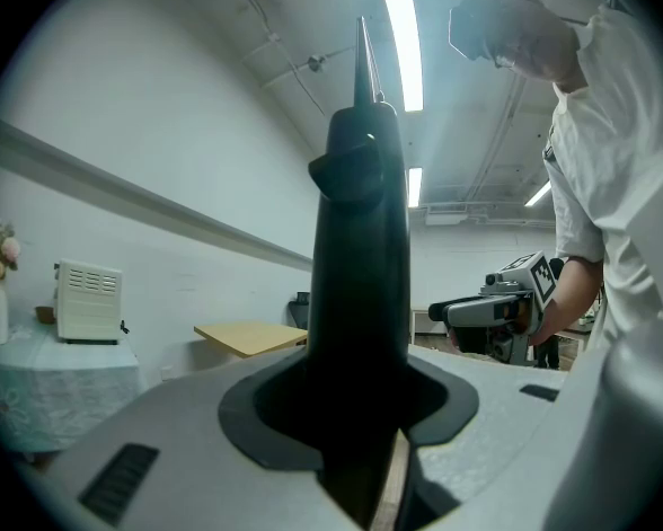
please estimate depth for the surface at (226, 311)
a) 1.35 m
b) 0.70 m
c) 0.36 m
a

What's the distance from my viewpoint to the surface at (282, 260)?
a) 1.04 m
b) 2.07 m
b

Depth of the surface at (272, 175) from the viewer?
a) 1.17 m
b) 0.79 m
c) 1.74 m
c

